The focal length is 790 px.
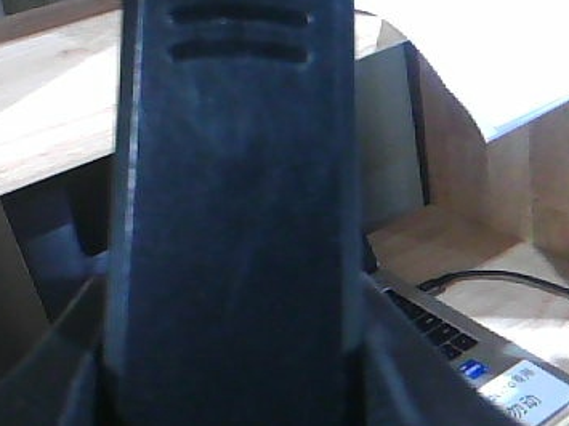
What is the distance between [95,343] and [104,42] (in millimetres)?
388

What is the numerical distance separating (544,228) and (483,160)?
0.088 metres

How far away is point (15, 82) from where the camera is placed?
41.2 cm

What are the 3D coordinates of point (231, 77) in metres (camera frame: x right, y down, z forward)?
(-0.006, -0.016, 0.095)

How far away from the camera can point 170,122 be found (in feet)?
0.312

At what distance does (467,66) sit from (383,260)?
45.1 centimetres

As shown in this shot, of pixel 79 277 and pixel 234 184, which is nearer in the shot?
pixel 234 184

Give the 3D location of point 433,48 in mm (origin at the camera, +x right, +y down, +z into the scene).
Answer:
(75, -83, 400)

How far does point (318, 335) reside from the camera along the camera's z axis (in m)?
0.098

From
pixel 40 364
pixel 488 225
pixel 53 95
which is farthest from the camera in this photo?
pixel 488 225

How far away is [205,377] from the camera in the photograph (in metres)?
0.097

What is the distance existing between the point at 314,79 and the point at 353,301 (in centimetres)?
2.7

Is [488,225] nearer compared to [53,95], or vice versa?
[53,95]

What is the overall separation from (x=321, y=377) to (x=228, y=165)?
0.090 feet

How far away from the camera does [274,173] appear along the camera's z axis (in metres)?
0.096

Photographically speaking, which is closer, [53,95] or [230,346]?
[230,346]

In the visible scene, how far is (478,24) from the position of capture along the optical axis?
1.372 feet

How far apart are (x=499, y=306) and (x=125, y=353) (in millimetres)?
682

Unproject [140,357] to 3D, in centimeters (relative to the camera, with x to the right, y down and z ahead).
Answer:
(-1.7, 1.7, 9.6)

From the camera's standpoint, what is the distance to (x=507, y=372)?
651mm

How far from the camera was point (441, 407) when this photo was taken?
0.088m

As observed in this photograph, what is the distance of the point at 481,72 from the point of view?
0.399 m

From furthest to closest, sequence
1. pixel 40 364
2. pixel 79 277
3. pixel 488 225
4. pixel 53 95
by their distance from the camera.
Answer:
pixel 488 225, pixel 79 277, pixel 53 95, pixel 40 364
